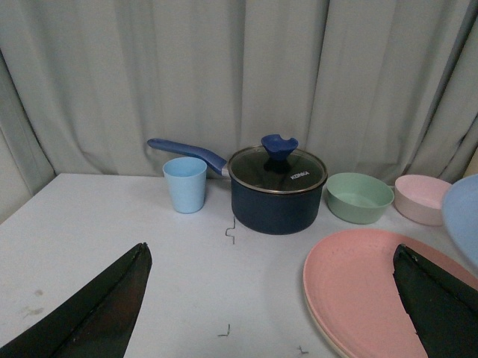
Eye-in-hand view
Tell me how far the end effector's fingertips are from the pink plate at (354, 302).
approximately 337 millimeters
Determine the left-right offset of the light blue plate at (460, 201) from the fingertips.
right by 280 millimeters
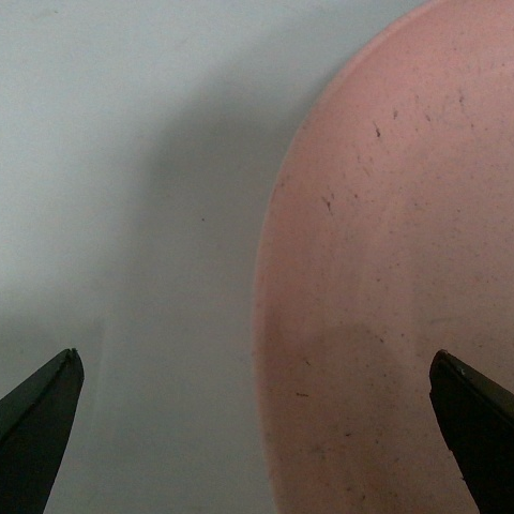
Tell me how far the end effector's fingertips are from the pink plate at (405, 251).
approximately 58 millimeters
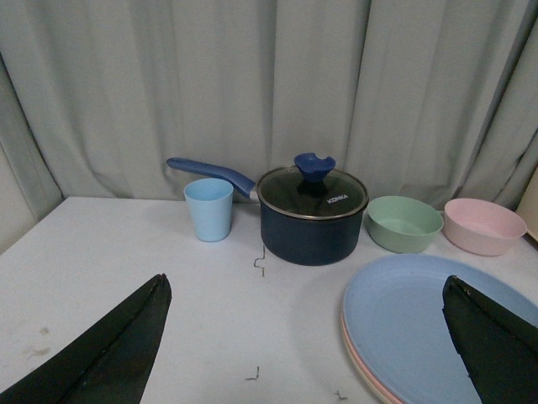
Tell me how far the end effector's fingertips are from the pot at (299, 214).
approximately 356 millimeters
